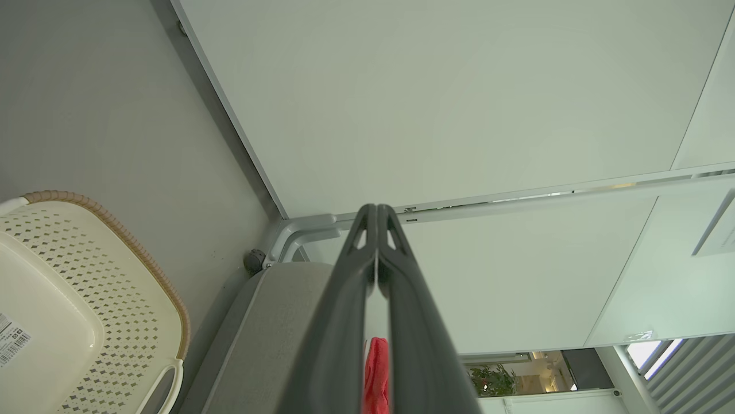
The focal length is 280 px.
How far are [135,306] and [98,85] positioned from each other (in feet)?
1.27

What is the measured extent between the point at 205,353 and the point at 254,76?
649 millimetres

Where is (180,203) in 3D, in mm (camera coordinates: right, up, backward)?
(-415, -12, -619)

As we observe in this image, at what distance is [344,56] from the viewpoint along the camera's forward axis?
2.053 feet

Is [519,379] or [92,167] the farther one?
[519,379]

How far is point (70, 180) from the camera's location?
0.42 meters

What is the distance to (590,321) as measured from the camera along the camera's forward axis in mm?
1200

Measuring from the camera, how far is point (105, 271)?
380 mm

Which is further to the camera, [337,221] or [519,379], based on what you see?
[519,379]

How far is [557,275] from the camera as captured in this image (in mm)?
1027

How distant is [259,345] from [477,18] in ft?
2.57

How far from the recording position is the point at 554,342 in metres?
1.32

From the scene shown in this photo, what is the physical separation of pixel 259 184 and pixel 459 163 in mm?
632

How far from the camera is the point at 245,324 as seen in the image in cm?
59.0

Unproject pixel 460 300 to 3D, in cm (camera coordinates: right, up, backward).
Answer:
(38.5, -42.1, -116.0)

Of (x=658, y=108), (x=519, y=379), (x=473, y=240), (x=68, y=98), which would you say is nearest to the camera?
(x=68, y=98)

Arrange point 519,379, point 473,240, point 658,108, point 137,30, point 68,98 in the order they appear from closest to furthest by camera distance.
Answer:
point 68,98 → point 137,30 → point 658,108 → point 473,240 → point 519,379

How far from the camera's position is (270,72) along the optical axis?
2.149 feet

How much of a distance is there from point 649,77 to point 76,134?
3.698 ft

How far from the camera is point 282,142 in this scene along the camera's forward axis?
2.526ft

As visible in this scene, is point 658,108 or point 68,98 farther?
point 658,108

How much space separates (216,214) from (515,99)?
79.2 centimetres

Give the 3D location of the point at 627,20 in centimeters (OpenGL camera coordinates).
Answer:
(52.5, 35.8, -53.5)
